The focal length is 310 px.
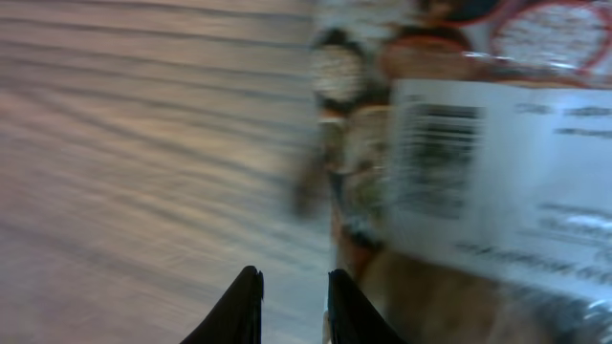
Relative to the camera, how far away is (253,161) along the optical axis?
0.11 meters

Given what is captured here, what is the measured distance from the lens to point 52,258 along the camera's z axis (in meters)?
0.16

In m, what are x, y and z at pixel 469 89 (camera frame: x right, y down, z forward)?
(0.046, -0.022, 0.084)

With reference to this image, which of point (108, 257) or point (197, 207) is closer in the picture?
point (197, 207)

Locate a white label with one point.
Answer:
(478,182)

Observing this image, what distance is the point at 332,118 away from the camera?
3.83 inches

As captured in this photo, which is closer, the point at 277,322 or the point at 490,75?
the point at 490,75

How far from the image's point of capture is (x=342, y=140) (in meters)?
0.10

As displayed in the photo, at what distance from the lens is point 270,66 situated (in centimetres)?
9.5

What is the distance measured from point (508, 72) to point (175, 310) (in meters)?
0.16

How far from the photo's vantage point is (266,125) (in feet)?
0.34

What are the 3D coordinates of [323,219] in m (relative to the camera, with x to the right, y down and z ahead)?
(0.007, 0.017, 0.111)

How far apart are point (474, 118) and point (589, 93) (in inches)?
1.05

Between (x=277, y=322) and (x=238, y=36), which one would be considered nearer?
(x=238, y=36)

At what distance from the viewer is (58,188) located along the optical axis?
137mm

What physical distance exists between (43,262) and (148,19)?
0.14 m

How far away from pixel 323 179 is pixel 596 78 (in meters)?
0.08

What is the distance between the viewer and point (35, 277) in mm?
166
